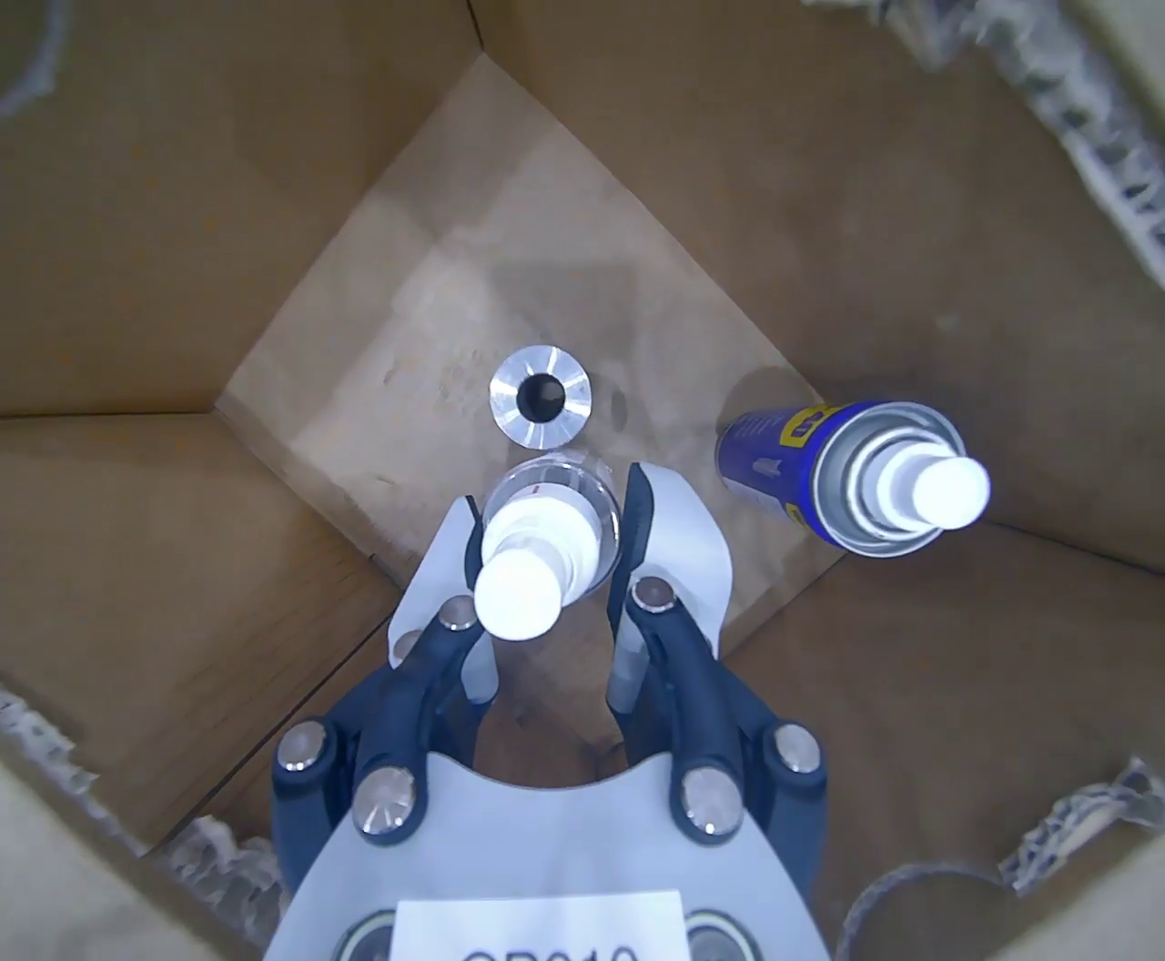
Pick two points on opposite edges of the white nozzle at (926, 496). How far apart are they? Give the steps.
Actual size ≈ 2.2 cm
Opposite edges: (926, 441), (926, 530)
Size in the image = 530 − 441 = 89 px
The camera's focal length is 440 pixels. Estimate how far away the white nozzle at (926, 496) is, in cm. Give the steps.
Distance from the camera = focal length × actual size ÷ size in the image = 440 × 2.2 ÷ 89 = 10.9 cm
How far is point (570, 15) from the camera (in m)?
0.118
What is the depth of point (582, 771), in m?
0.226
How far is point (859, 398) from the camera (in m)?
0.171
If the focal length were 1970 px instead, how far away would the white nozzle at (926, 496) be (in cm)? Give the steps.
Distance from the camera = focal length × actual size ÷ size in the image = 1970 × 2.2 ÷ 89 = 48.7 cm
